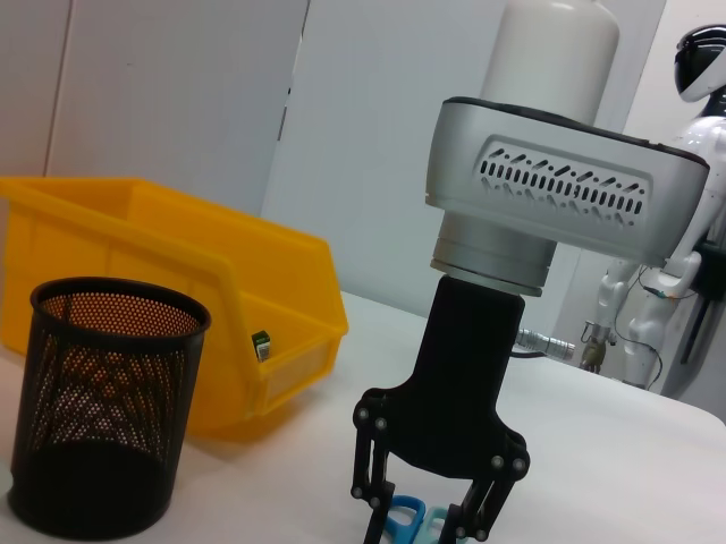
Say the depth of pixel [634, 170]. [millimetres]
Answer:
The depth of pixel [634, 170] is 258 millimetres.
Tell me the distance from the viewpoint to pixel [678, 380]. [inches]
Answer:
From the viewpoint of this photo, pixel [678, 380] is 79.5 inches away.
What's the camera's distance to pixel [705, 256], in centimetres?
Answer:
The distance between the lens and pixel [705, 256] is 193.9 centimetres.
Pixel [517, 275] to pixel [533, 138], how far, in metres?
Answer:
The vector from pixel [517, 275] to pixel [533, 138] has a length of 0.061 metres.
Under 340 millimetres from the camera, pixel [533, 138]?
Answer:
yes
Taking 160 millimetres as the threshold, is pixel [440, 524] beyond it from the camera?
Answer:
yes
